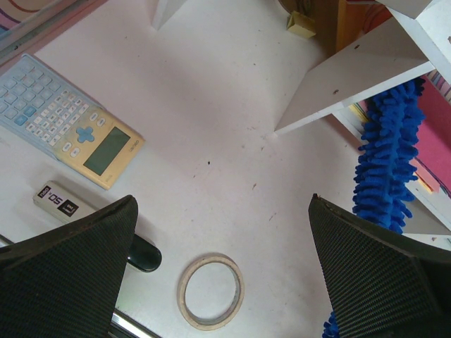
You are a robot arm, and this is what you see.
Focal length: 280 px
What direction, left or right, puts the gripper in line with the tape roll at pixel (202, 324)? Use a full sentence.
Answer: Relative to my fingers, the tape roll at pixel (202, 324) is on my left.
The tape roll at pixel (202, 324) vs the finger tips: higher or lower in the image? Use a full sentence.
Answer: In the image, the tape roll at pixel (202, 324) appears lower than the finger tips.
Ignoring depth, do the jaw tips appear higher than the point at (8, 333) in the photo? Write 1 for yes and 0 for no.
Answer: 1.
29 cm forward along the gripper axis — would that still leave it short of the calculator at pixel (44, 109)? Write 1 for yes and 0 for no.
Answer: 0
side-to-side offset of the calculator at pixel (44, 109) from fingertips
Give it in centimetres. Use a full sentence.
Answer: Measured sideways from the fingers, the position of the calculator at pixel (44, 109) is 20.0 cm to the left.
